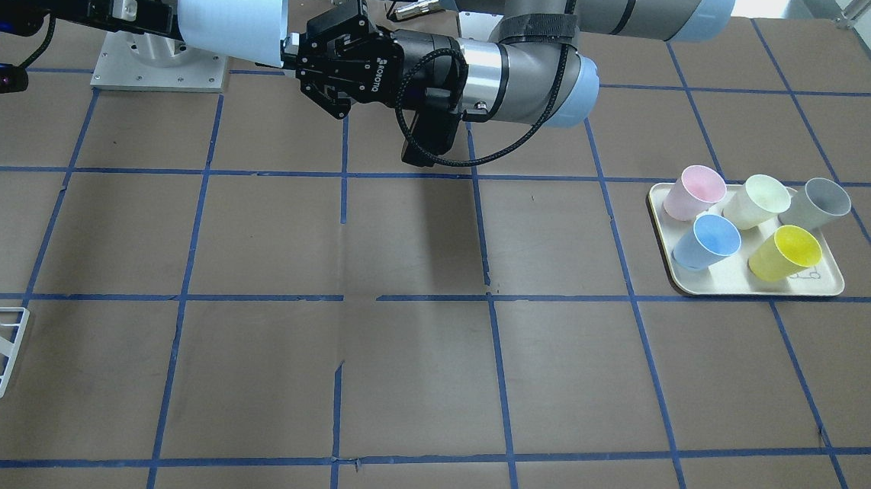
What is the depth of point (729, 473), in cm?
74.5
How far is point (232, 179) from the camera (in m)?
0.953
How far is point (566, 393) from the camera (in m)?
0.795
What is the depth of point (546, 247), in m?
0.912
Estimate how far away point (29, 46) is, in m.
1.087
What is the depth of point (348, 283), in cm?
86.4
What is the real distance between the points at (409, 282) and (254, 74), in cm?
54.9
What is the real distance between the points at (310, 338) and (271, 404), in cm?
10.9
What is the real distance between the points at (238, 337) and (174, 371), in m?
0.101
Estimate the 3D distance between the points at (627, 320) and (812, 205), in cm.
38.5
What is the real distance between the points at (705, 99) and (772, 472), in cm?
71.1
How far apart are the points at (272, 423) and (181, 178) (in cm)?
46.0
